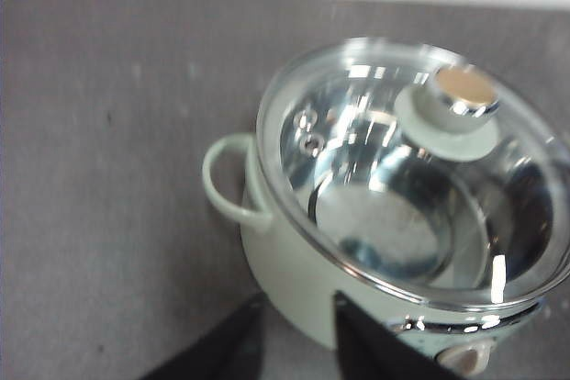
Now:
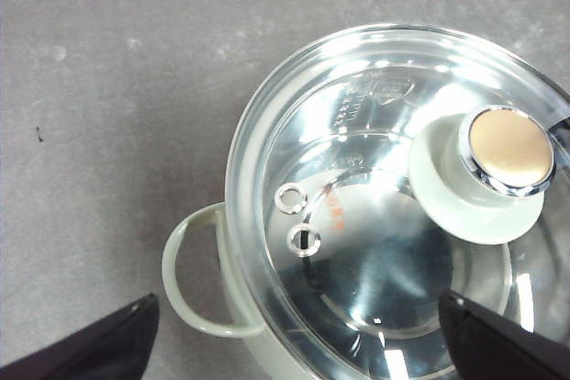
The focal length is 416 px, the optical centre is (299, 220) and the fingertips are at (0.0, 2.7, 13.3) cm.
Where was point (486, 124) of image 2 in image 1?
[447, 74]
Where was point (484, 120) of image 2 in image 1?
[444, 72]
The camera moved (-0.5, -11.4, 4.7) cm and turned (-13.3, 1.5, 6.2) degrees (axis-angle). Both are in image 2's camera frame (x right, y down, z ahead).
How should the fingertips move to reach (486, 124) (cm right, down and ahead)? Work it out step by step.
In image 1: (447, 74)
Lens distortion: small
Corrected for the turn = (447, 74) rotated by (13.3, -1.5, -6.2) degrees = (428, -62)
Shift in y = -62 - 124 = -186 px
Pixels from centre = -62 - 220 = -282 px
Depth = (focal length * move down - pixels from centre * move ahead) / shift = (416 * (-11.4) - (-282) * 4.7) / (-186) = (-4742.4 - (-1325.4)) / (-186) = -3417 / (-186) = 18.4 cm
Right of the camera = (x - centre x) * depth / focal length = (486 - 299) * 18.4 / 416 = 8.3 cm
Down from the camera = (y - centre y) * depth / focal length = (124 - 220) * 18.4 / 416 = -4.2 cm
From the fingertips = (right, down, depth) - fingertips = (8.3, -4.2, 18.4) - (0.0, 2.7, 13.3) = (8.3, -6.9, 5.1) cm
Between the fingers? no
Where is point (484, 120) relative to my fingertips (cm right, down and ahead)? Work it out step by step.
In image 1: (444, 72)
Lens distortion: small
Corrected for the turn = (444, 72) rotated by (13.3, -1.5, -6.2) degrees = (425, -64)
Shift in y = -64 - 120 = -184 px
Pixels from centre = -64 - 220 = -284 px
Depth = (focal length * move down - pixels from centre * move ahead) / shift = (416 * (-11.4) - (-284) * 4.7) / (-184) = (-4742.4 - (-1334.8)) / (-184) = -3407.6 / (-184) = 18.5 cm
Right of the camera = (x - centre x) * depth / focal length = (484 - 299) * 18.5 / 416 = 8.2 cm
Down from the camera = (y - centre y) * depth / focal length = (120 - 220) * 18.5 / 416 = -4.4 cm
From the fingertips = (right, down, depth) - fingertips = (8.2, -4.4, 18.5) - (0.0, 2.7, 13.3) = (8.2, -7.1, 5.2) cm
Between the fingers? no
